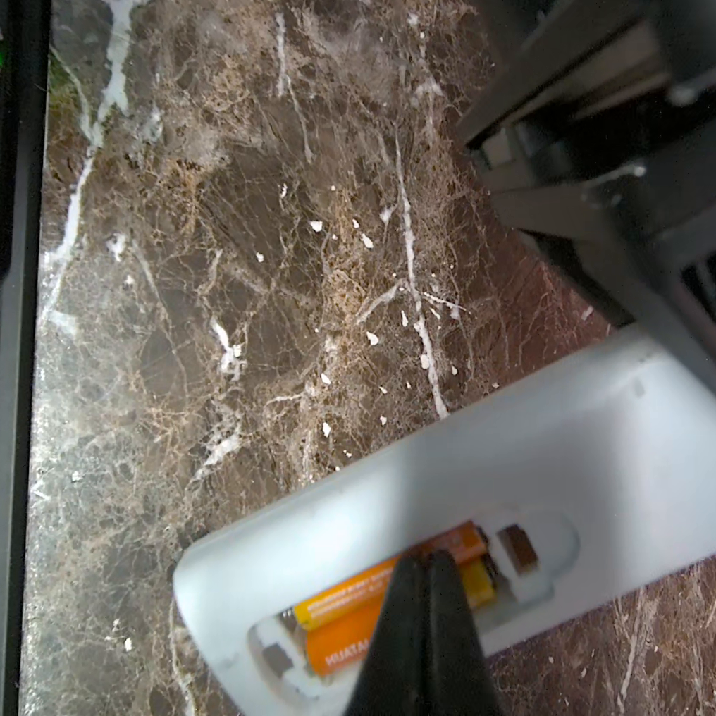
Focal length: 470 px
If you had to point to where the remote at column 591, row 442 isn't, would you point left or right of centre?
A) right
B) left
B

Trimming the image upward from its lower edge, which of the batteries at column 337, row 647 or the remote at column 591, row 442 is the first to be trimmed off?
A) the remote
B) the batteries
B

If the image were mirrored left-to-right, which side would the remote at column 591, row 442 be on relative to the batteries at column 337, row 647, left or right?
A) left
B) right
A

